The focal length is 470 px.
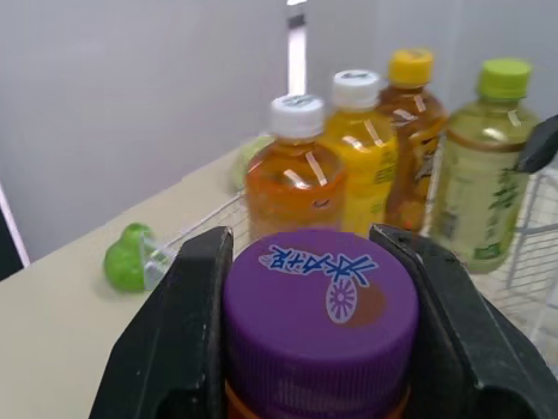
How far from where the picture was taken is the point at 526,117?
30.2 cm

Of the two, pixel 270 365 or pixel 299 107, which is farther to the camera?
pixel 299 107

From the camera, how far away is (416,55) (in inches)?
12.76

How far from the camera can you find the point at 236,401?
7.5cm

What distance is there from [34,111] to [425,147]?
0.634 metres

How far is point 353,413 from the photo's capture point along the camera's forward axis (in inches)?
2.68

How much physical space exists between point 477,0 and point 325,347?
1072mm

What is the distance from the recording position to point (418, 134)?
334 mm

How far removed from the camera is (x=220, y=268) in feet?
0.259

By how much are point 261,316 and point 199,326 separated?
0.010 metres

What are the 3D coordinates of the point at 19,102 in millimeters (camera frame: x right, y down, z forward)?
(-399, -165, 703)

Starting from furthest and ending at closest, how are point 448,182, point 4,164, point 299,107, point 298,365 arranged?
point 4,164, point 448,182, point 299,107, point 298,365

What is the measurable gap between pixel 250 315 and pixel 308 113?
0.194 metres

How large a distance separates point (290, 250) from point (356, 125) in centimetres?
22.9

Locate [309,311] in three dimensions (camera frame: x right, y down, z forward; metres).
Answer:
(0.004, 0.015, 0.070)

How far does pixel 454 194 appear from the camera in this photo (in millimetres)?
330

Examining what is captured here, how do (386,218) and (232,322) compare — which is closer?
(232,322)

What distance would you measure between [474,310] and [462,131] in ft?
0.881

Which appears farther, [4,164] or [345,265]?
[4,164]

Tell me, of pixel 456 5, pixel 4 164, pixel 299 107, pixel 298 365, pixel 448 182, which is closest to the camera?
pixel 298 365

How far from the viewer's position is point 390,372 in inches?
2.66

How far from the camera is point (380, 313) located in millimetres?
70

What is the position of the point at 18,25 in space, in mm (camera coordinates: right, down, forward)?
(-380, -268, 661)
